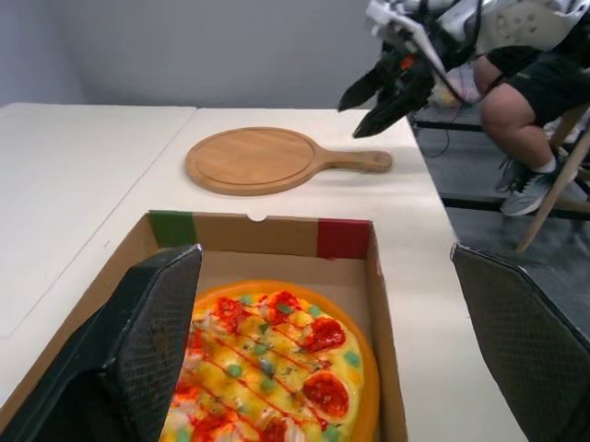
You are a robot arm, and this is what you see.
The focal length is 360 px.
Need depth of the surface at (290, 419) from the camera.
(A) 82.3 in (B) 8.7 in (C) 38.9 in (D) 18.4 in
B
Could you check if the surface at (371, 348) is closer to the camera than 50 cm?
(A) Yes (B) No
A
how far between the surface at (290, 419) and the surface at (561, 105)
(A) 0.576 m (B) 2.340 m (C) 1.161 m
C
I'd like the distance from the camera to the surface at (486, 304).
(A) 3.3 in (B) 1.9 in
A
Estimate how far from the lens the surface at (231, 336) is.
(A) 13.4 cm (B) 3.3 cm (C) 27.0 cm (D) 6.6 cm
C
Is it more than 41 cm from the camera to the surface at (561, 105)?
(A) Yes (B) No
A
